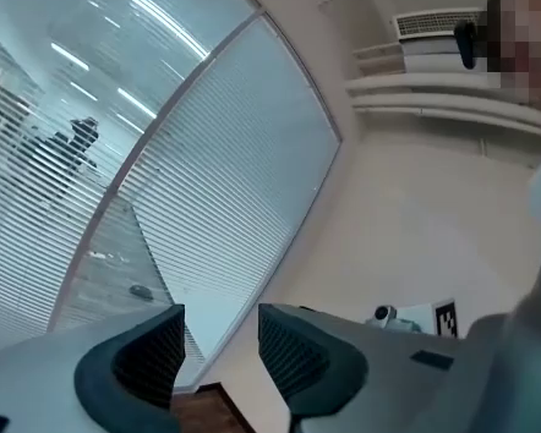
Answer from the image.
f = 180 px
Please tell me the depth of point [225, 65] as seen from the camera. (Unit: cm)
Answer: around 70.5 cm
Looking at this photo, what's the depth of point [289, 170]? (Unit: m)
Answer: around 1.181 m
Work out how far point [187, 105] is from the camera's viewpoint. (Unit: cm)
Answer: around 64.5 cm
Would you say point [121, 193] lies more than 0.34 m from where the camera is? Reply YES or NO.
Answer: YES
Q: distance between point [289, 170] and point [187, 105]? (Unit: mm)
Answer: around 720 mm
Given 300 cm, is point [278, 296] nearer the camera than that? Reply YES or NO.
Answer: YES
